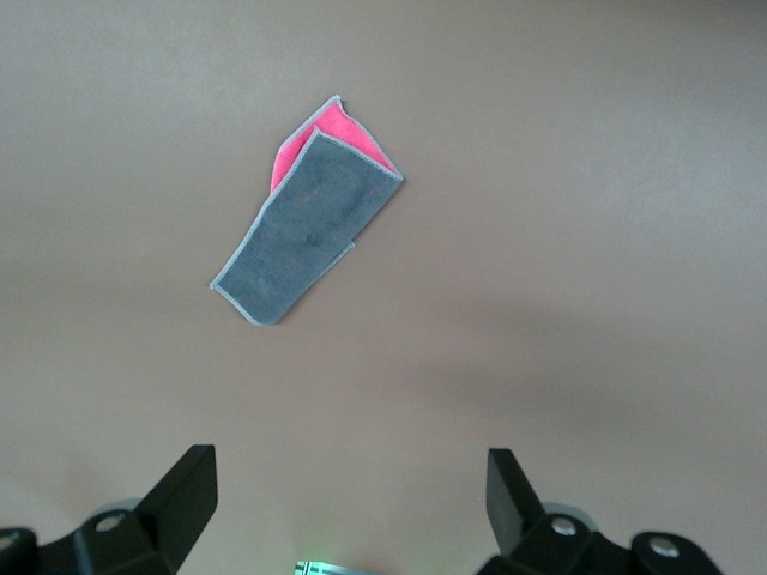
fingertips—the pink cloth at pixel <328, 119> distance?
430 millimeters
